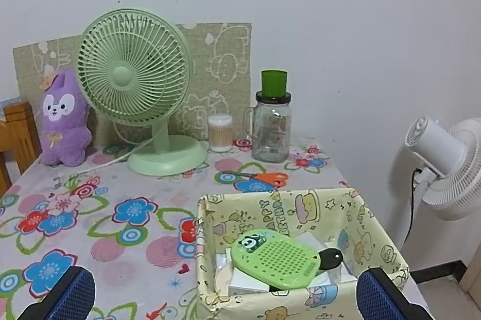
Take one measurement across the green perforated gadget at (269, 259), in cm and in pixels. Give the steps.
Real size ≈ 9.3 cm
Edge pixels: (230, 248), (318, 274)
Size in pixels = √((318 - 230)² + (274 - 248)²) = 92 px
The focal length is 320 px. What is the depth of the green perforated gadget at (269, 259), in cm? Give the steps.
Depth = focal length × real size / size in pixels = 320 × 9.3 / 92 = 32.3 cm
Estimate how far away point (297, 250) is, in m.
0.32
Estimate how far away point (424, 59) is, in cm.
70.2
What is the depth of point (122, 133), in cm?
75.5
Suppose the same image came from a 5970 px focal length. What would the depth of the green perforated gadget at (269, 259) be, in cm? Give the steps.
Depth = focal length × real size / size in pixels = 5970 × 9.3 / 92 = 603.5 cm
